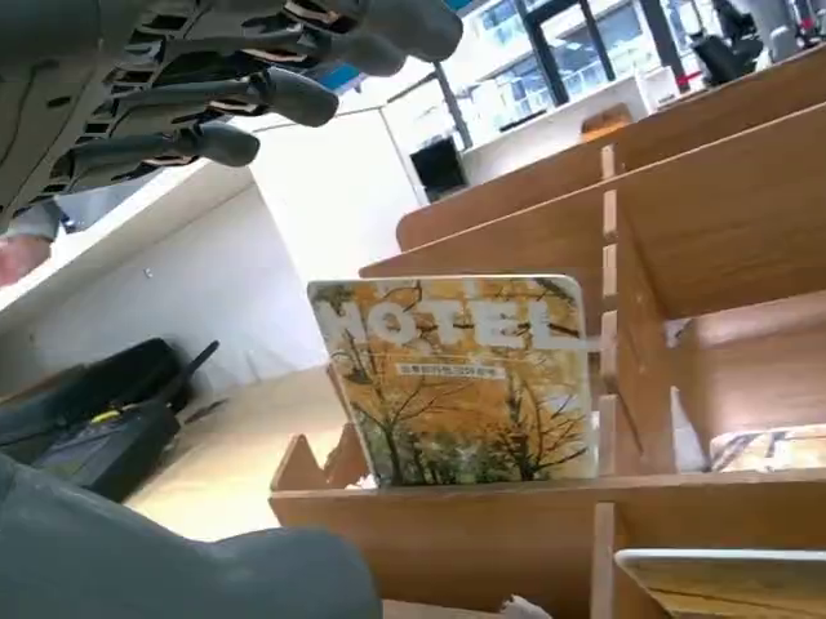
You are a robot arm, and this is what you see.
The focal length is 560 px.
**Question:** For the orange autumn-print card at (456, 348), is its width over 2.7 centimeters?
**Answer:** yes

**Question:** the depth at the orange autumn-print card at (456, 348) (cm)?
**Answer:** 12.0 centimeters

